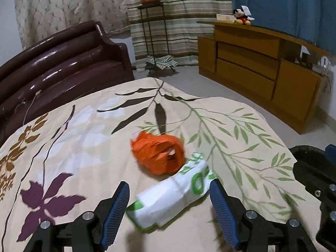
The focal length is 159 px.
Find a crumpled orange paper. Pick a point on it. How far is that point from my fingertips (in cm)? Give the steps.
Where the fingertips would meet: pixel (168, 185), depth ≈ 13.1 cm
Crumpled orange paper: pixel (158, 155), depth ≈ 14.7 cm
Ahead = object depth − fingertip depth = 14.7 − 13.1 = 1.6 cm
Right of the fingertips ≈ -1.0 cm
Down from the fingertips ≈ -2.4 cm
Distance = √(ahead² + right² + down²) = √(1.6² + (-1.0)² + (-2.4)²) = 3.1 cm
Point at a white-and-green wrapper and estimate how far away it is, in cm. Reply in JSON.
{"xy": [175, 198], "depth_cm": 11.9}
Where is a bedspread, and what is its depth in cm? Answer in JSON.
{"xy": [85, 136], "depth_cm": 22.3}
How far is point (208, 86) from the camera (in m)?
1.56
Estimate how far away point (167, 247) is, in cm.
11.3
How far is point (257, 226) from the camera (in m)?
0.06
